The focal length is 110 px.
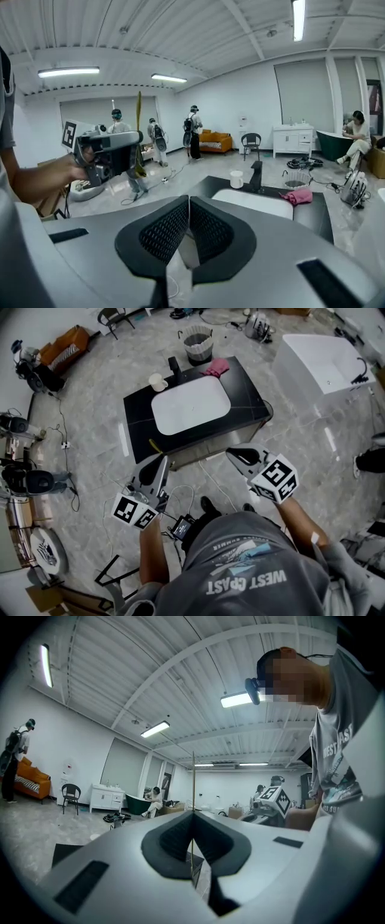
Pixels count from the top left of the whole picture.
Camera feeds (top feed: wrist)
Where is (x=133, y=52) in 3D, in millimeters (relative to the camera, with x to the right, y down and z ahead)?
(-1182, -1986, 1581)

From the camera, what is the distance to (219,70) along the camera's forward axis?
3.078m

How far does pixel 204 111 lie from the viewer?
4.100 metres

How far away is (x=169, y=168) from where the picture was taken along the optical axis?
10.731 ft

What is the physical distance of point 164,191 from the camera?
7.046 ft

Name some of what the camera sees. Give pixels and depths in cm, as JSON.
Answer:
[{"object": "cup", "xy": [236, 179], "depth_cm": 67.9}]

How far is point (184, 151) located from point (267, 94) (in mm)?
3590

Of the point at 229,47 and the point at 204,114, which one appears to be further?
the point at 204,114

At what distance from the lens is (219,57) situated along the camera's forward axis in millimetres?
2395

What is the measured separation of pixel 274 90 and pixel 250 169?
2.317 meters

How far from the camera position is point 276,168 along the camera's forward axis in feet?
7.174

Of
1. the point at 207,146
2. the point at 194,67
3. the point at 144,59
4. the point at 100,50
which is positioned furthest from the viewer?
the point at 207,146

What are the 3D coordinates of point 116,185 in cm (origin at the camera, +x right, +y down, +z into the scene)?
(-186.5, 81.6, 250.3)

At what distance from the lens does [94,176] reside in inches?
7.86

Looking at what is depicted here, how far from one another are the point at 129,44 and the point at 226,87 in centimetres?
302.9

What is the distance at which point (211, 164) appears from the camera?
3.055 m

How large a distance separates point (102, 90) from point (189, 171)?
3.623m
